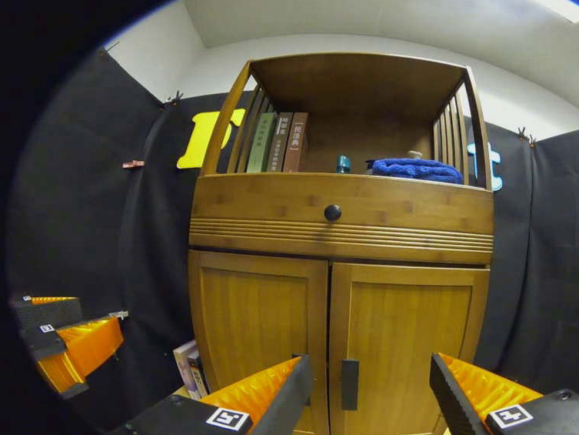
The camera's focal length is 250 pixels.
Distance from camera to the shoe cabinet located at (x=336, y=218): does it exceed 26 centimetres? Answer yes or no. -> yes
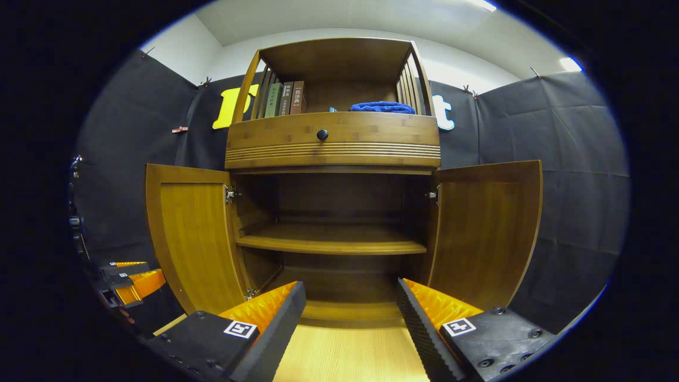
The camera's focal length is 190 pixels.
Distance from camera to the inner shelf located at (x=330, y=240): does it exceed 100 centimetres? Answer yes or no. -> no
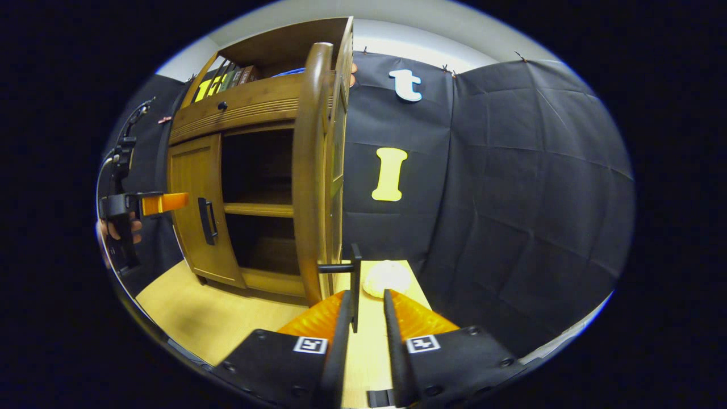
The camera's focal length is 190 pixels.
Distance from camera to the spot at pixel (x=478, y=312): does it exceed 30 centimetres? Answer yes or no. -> yes
